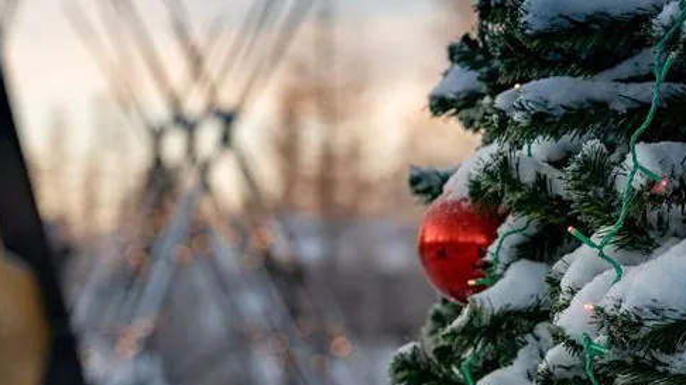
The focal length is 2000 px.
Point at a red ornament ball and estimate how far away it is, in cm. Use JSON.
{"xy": [456, 246], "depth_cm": 150.7}
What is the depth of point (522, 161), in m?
1.39
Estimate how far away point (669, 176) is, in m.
1.27
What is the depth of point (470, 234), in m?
1.50
